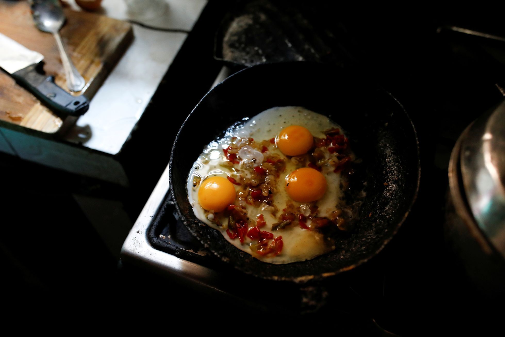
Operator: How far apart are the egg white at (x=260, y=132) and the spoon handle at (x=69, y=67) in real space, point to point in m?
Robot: ~0.256m
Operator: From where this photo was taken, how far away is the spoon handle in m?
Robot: ~0.540m
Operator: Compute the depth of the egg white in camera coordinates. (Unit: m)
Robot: ~0.481m
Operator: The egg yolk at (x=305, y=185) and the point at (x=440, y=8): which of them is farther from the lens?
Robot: the point at (x=440, y=8)
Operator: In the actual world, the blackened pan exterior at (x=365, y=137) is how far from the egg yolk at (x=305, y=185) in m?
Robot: ~0.094m
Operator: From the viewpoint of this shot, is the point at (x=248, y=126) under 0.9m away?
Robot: yes
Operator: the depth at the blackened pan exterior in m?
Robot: ~0.467m
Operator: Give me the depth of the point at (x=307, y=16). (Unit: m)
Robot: ~0.565m
